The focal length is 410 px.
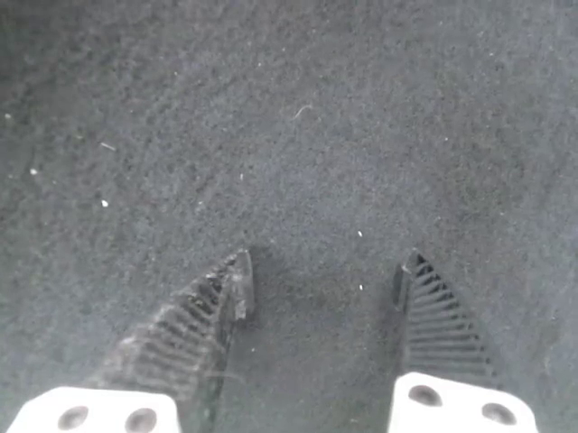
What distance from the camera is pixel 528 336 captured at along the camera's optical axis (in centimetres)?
15.4

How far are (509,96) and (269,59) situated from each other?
0.268ft

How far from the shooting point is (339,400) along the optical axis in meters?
0.14

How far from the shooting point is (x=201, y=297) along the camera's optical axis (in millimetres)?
102

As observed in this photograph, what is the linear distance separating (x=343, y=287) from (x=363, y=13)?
8.5 cm

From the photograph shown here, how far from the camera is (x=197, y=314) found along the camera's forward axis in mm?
96

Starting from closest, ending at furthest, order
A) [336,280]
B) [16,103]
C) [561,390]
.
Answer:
[16,103], [336,280], [561,390]

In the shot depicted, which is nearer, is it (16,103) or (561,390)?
(16,103)

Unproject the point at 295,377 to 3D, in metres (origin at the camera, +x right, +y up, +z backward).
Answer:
(0.004, -0.055, -0.135)

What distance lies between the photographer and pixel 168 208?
118 millimetres

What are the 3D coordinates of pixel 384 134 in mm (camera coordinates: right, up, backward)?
(32, 24, -130)

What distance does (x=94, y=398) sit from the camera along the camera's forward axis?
0.07 m

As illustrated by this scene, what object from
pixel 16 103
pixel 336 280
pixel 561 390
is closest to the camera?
pixel 16 103

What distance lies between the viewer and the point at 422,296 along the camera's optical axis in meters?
0.10

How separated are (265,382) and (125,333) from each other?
0.05 metres

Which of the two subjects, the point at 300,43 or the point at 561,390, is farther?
the point at 561,390

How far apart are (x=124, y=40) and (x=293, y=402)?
0.399 feet

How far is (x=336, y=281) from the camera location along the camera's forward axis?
0.13m

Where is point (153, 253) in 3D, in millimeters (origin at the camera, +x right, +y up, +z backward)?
(-38, -13, -119)

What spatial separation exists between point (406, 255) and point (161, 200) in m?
0.08

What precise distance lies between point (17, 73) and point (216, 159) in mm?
55

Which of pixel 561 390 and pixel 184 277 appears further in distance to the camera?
pixel 561 390

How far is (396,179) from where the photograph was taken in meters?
0.13
